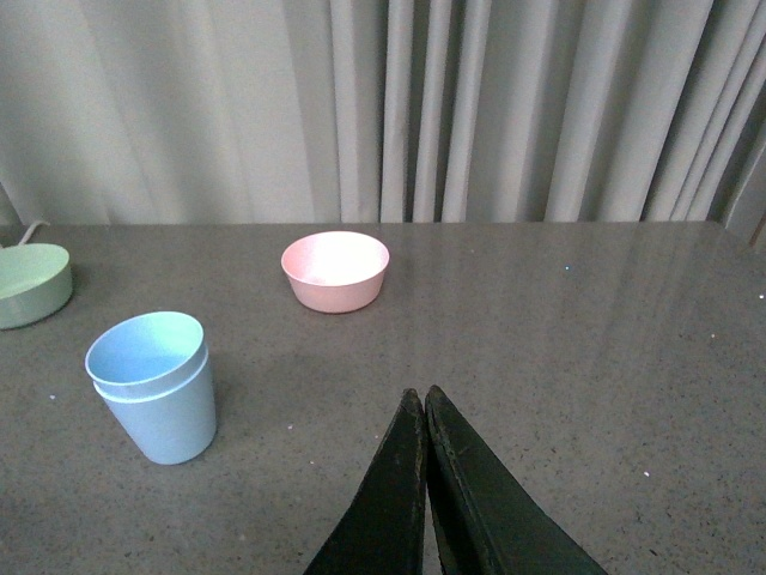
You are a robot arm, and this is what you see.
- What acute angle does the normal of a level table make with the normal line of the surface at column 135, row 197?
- 86 degrees
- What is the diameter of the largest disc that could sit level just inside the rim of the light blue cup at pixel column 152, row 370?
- 0.07 m
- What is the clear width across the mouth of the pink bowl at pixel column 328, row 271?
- 0.11 m
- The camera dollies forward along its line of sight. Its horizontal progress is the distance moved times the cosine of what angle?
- 32 degrees
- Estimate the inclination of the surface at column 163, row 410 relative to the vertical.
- 7 degrees
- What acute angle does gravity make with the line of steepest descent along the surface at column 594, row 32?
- 3 degrees
